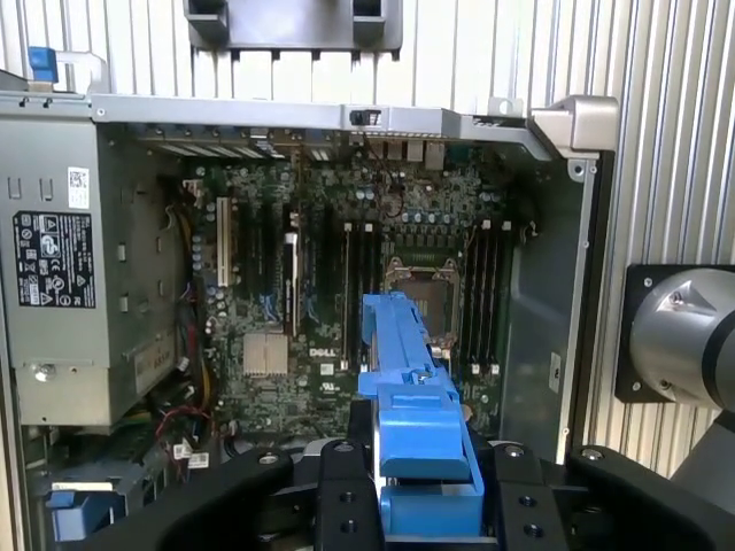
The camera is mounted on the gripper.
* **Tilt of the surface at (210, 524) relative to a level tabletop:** 54 deg
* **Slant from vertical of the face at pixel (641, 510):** 13 deg
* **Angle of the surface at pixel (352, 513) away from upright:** 3 deg
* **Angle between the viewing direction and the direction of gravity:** 4 deg
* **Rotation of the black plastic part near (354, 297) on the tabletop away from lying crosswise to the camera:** 89 deg
